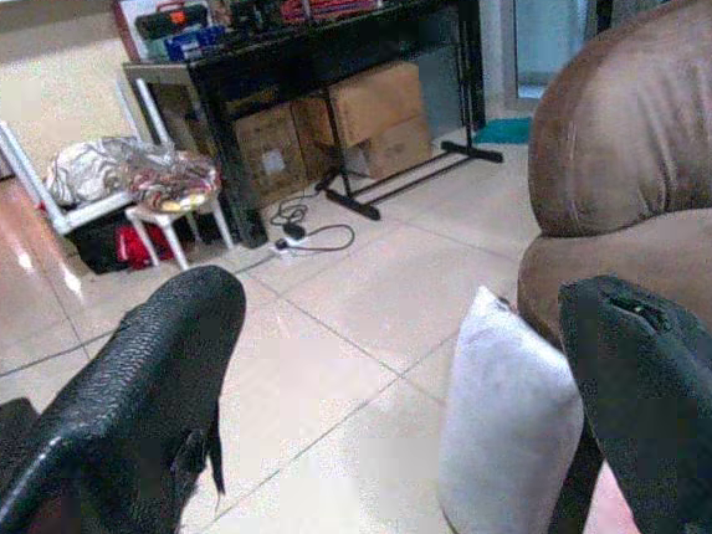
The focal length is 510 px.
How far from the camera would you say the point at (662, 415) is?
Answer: 0.071 m
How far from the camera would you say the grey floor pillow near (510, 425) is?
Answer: 0.692 m
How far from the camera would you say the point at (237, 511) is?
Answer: 1.010 m
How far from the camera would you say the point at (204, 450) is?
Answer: 0.083 m
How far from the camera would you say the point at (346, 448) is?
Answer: 1.078 m
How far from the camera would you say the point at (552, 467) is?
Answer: 0.686 m
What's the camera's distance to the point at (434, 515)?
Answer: 0.920 m
